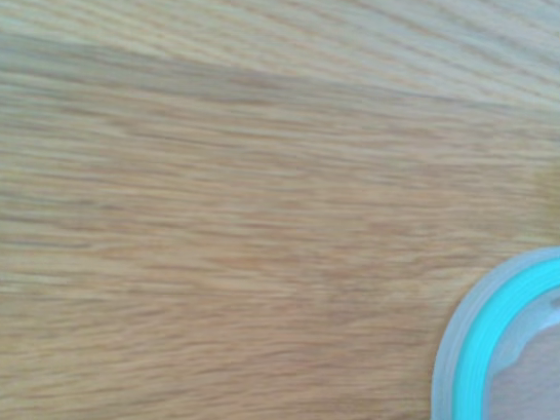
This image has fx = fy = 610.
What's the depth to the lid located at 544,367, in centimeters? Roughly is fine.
15 centimetres.
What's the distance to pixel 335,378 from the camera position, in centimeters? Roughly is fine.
14 centimetres.
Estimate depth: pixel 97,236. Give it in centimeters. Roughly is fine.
12 centimetres.
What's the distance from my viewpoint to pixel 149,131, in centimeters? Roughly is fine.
13 centimetres.
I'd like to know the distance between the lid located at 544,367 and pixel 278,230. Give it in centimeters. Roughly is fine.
8 centimetres.
